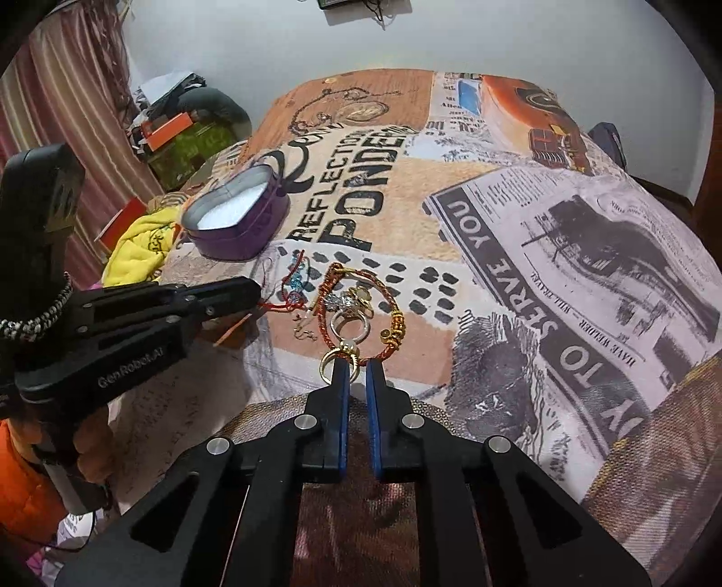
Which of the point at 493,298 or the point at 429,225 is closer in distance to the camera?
the point at 493,298

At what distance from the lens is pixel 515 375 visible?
0.122 metres

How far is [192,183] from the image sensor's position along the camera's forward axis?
976 mm

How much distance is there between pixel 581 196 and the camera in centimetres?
16.8

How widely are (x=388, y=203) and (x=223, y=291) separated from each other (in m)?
0.138

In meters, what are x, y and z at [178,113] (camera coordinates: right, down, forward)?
(-0.983, -1.050, 1.080)

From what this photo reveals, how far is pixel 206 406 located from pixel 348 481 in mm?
90

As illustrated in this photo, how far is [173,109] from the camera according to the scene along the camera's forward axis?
3.458ft

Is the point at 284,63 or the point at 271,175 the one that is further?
the point at 284,63

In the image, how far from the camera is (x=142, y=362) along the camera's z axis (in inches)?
3.07

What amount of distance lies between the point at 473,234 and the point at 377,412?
15.0 centimetres

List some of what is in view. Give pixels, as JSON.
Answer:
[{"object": "gold ring", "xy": [331, 361]}]

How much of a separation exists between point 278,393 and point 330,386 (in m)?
0.059

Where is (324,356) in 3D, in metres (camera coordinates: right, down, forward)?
(-0.015, 0.032, 0.150)

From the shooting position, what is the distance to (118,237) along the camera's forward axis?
883mm

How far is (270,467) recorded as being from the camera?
5.7cm

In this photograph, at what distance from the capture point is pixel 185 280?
0.679 ft

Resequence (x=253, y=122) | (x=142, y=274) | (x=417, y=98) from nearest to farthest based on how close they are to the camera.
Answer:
(x=142, y=274) < (x=417, y=98) < (x=253, y=122)
